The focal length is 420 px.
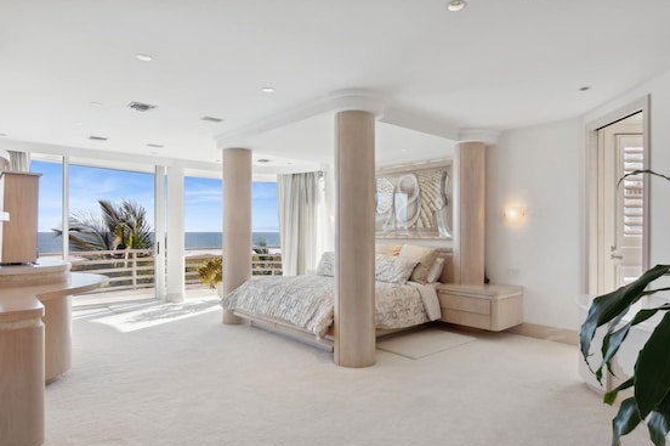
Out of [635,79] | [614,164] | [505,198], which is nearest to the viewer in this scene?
[635,79]

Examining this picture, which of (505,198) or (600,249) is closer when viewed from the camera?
(600,249)

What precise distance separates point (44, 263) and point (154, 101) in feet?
6.09

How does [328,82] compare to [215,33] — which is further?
[328,82]

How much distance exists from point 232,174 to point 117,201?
3469mm

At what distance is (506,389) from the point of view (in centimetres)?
315

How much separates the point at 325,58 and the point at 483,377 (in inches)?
111

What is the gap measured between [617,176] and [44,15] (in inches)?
193

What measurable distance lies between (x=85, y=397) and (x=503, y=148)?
4.96 m

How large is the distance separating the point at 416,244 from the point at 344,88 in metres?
3.02

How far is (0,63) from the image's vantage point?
3.19 metres

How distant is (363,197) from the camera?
3.81m

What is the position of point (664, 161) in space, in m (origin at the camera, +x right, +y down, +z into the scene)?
(2.53, -0.48, 3.10)

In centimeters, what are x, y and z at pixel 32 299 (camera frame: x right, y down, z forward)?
(-189, 48, 269)

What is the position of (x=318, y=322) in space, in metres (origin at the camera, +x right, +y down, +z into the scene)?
(-0.15, 0.95, 3.98)

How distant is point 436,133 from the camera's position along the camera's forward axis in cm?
477

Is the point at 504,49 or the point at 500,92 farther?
the point at 500,92

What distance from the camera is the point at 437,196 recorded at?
575 cm

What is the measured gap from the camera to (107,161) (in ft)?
22.4

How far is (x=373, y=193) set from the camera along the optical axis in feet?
12.7

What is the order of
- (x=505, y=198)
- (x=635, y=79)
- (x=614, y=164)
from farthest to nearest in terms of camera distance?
(x=505, y=198), (x=614, y=164), (x=635, y=79)

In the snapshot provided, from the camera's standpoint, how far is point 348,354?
3767mm

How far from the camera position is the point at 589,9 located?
7.36 feet
